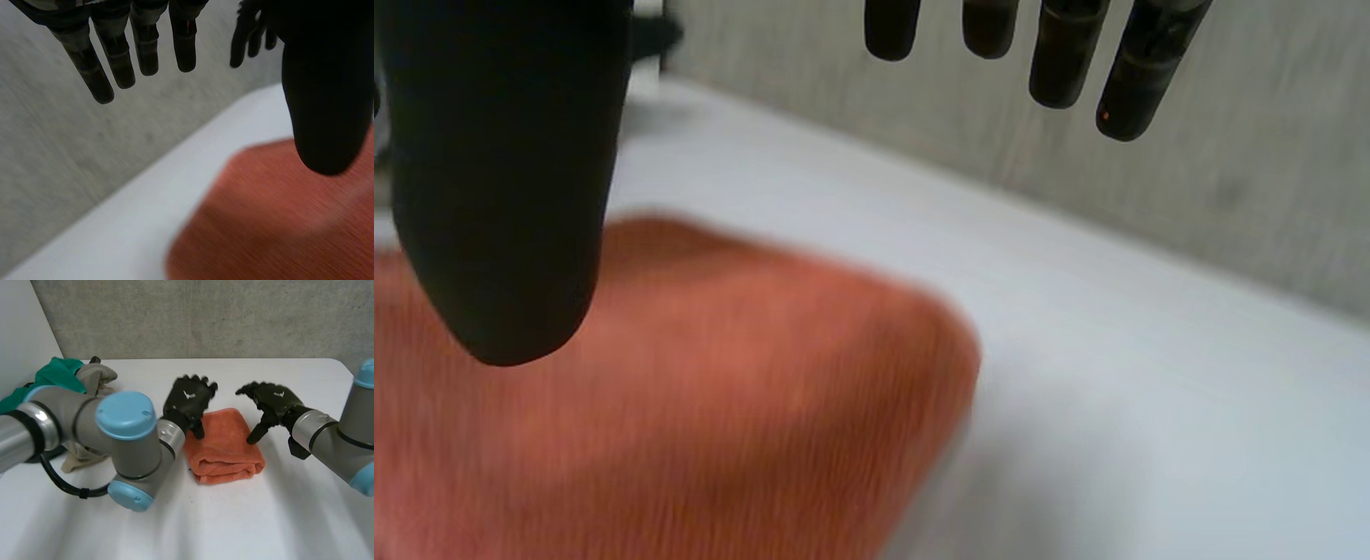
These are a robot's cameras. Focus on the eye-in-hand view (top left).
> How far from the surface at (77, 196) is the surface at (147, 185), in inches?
7.4 inches
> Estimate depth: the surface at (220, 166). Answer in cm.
40.6 centimetres
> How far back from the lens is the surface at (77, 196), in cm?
56.2 centimetres
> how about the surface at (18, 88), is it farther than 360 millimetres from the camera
yes
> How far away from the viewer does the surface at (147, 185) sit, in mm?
520 millimetres
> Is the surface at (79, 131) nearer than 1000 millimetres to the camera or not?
yes
